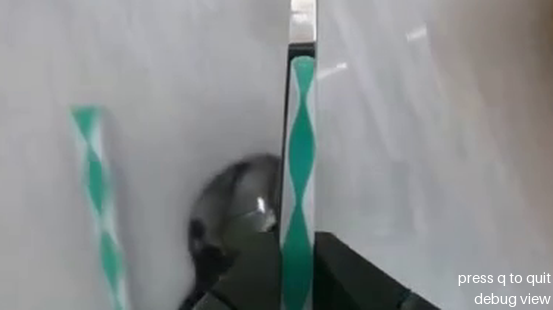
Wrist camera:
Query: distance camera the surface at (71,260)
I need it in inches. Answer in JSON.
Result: {"value_in": 7.0}
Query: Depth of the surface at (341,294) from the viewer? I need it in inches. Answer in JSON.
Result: {"value_in": 3.0}
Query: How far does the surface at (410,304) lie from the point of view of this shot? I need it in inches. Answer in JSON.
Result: {"value_in": 2.8}
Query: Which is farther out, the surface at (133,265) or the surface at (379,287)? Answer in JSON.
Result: {"value": "surface at (133,265)"}
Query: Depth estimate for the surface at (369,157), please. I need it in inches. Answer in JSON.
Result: {"value_in": 7.1}
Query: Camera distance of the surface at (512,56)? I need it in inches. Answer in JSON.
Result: {"value_in": 7.0}
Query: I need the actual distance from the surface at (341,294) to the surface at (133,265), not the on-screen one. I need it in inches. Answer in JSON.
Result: {"value_in": 4.9}
